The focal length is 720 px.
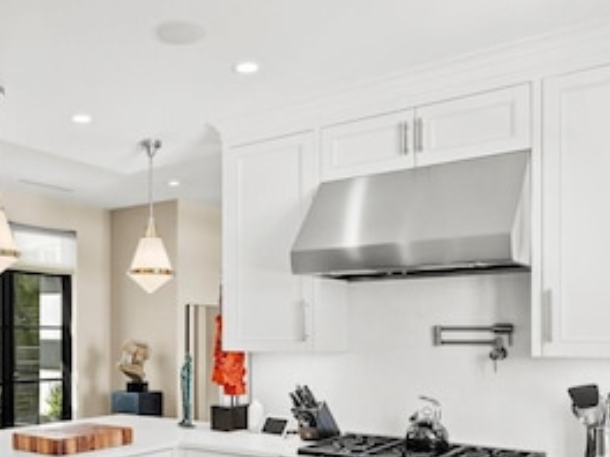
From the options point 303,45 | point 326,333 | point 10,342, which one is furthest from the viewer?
point 10,342

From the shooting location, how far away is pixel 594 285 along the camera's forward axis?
122 inches

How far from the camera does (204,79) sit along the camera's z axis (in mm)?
3459

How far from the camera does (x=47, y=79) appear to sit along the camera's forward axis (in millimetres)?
3323

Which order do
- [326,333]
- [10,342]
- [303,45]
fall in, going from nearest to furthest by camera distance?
[303,45]
[326,333]
[10,342]

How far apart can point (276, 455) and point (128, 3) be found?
1.98 metres

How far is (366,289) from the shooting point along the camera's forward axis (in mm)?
3824

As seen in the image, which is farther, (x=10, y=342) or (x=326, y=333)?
(x=10, y=342)

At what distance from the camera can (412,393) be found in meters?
3.64

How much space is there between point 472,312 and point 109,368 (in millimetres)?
4977

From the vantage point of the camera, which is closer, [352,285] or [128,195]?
[352,285]

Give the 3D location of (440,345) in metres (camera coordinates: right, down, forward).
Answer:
(0.62, 0.57, 3.61)

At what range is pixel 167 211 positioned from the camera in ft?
24.7

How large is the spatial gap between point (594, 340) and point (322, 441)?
3.96ft

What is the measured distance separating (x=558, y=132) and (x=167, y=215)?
492cm

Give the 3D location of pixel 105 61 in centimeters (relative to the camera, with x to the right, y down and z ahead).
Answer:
(-88, -72, 317)

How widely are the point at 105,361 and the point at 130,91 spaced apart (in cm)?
460

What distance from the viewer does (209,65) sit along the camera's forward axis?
10.8 ft

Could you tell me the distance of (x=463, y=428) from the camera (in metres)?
3.50

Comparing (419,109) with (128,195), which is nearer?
(419,109)

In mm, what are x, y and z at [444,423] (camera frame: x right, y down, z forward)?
(639, 930, 3523)

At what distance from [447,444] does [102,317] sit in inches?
197

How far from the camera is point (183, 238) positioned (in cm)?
752
